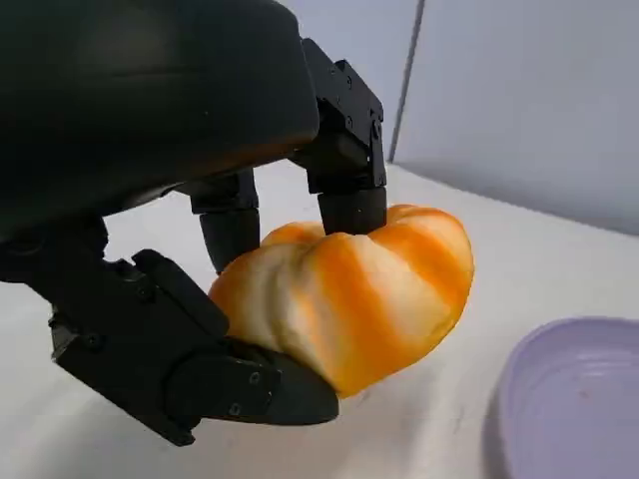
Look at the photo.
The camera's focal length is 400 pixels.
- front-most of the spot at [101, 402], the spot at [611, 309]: The spot at [101, 402]
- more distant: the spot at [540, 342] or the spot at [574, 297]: The spot at [574, 297]
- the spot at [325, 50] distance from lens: 0.47 m
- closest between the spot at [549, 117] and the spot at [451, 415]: The spot at [451, 415]
